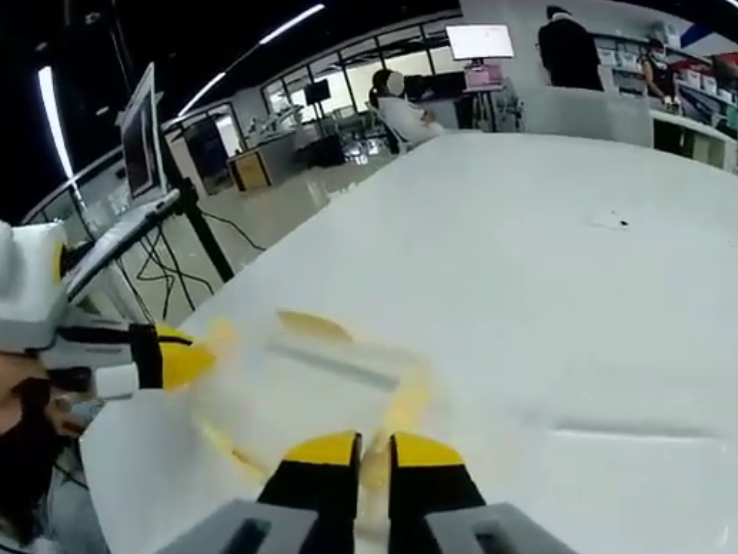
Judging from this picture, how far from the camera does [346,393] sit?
198mm

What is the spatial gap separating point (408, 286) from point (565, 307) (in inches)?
5.60

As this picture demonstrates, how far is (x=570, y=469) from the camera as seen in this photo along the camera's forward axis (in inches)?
4.23

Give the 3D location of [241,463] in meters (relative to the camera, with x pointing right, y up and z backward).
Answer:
(-0.090, -0.130, -0.169)

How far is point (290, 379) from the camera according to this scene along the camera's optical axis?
22.6 cm

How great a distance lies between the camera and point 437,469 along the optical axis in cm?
7.7

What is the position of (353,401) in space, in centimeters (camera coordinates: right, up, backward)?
(-1.1, -8.4, -19.0)

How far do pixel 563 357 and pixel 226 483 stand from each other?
24.4cm

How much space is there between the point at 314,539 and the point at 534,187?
482 mm

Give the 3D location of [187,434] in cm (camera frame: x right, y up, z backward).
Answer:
(-15.5, -13.3, -19.7)

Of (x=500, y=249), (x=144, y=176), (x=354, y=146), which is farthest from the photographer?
(x=354, y=146)

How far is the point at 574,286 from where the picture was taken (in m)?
0.207

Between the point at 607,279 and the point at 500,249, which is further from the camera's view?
the point at 500,249

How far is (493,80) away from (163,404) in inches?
121.71

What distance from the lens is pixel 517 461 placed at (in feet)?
0.404

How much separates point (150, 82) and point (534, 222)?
62.2 cm

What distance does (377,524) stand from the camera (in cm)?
11.8

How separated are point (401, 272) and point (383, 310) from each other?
5.9 cm

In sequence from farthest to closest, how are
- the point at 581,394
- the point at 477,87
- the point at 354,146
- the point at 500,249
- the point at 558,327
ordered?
the point at 354,146
the point at 477,87
the point at 500,249
the point at 558,327
the point at 581,394

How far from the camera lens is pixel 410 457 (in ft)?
0.279

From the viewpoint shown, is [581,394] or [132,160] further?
[132,160]

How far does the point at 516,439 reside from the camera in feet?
0.439
